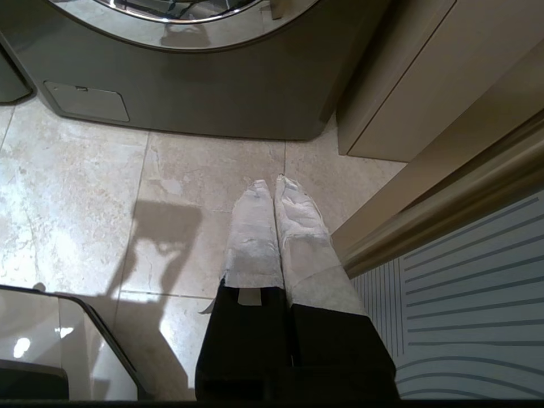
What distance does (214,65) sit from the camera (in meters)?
0.642

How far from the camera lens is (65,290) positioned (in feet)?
2.315

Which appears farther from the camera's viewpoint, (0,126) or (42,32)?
(0,126)

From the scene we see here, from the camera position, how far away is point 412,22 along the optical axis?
1.898ft

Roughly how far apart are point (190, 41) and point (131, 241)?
16.58 inches

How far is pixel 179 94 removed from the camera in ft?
2.359

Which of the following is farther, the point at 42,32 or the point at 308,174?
the point at 308,174

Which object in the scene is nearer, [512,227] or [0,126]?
[512,227]

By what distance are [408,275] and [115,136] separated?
2.398ft

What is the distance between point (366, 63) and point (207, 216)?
0.451m

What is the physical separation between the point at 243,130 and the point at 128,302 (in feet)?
1.462

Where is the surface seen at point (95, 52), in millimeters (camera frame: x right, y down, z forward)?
(-313, -269, 623)

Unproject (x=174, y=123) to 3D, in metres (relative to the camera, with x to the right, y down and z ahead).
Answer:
(-0.221, -0.181, 0.812)

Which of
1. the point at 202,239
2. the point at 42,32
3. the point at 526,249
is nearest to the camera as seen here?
the point at 526,249

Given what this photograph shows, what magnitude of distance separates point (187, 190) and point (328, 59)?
15.88 inches

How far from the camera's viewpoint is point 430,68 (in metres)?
0.625

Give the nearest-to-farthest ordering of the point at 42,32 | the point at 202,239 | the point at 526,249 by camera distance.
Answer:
the point at 526,249 < the point at 42,32 < the point at 202,239

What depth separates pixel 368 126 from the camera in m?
0.785

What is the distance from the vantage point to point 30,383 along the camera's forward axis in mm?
438

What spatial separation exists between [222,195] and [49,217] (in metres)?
0.377

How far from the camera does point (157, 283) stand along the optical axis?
0.738 metres

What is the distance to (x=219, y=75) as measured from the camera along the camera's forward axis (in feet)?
2.190

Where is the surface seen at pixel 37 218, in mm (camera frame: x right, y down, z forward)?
(-504, 31, 745)
